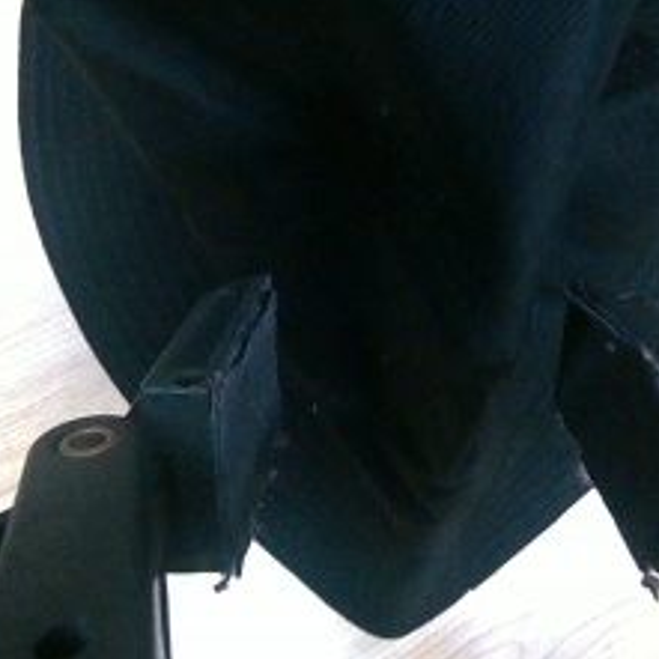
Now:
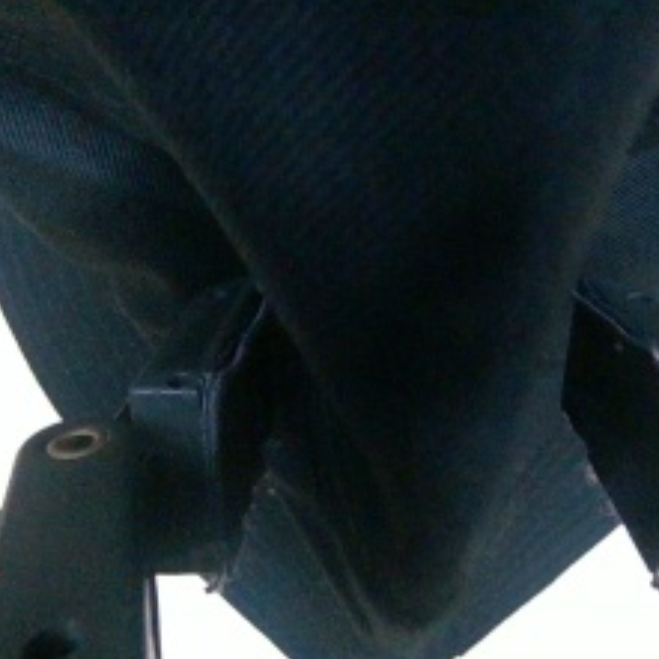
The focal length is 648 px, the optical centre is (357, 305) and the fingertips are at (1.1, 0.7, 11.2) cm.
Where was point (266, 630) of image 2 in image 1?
[300, 575]
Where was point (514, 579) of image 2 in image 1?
[498, 535]
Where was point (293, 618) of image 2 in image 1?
[322, 564]
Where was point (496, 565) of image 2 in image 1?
[480, 523]
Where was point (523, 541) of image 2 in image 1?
[506, 500]
